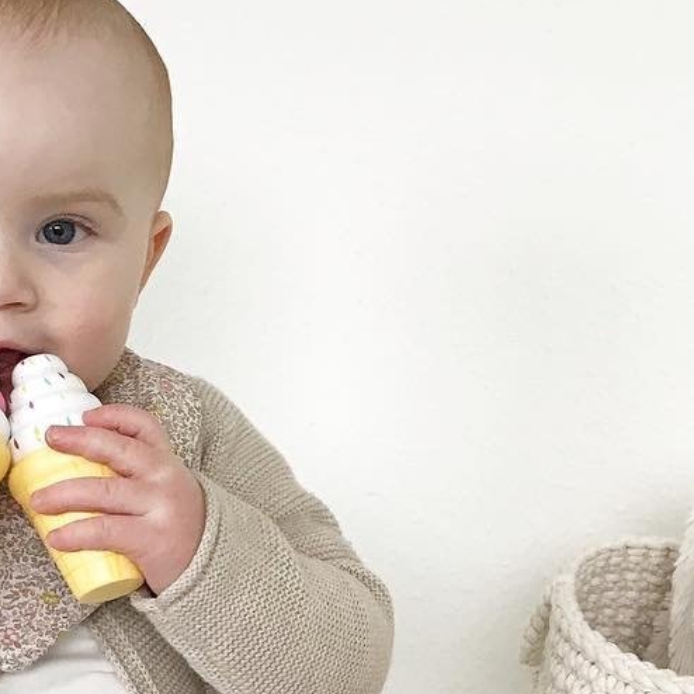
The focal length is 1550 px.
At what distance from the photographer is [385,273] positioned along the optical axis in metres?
1.22

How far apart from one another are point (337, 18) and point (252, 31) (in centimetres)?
7

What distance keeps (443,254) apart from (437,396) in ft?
0.37

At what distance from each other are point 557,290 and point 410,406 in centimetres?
15

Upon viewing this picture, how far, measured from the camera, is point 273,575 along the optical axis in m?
0.79

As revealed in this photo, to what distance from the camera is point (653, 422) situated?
1.25 metres

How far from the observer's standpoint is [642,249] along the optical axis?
48.8 inches

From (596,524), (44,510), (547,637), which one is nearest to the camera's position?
(44,510)

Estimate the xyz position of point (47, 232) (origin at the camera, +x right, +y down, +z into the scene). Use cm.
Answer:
(-15, -6, 79)

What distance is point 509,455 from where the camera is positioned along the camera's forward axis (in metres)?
1.25

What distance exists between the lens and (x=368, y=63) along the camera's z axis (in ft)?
3.96

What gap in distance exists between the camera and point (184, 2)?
46.9 inches

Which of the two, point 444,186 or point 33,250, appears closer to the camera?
point 33,250

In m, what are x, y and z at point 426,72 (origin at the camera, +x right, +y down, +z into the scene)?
(0.06, -0.21, 1.21)

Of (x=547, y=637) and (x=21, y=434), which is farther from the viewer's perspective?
(x=547, y=637)

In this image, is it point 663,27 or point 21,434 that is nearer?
point 21,434

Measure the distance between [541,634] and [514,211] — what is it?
0.34 m

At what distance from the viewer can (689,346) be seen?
49.1 inches

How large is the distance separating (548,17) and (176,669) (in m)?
0.62

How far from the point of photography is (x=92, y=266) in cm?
79

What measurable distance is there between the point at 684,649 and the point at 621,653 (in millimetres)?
147

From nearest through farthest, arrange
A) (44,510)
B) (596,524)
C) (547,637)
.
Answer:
(44,510) < (547,637) < (596,524)

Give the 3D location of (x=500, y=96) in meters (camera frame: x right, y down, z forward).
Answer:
(0.12, -0.19, 1.22)
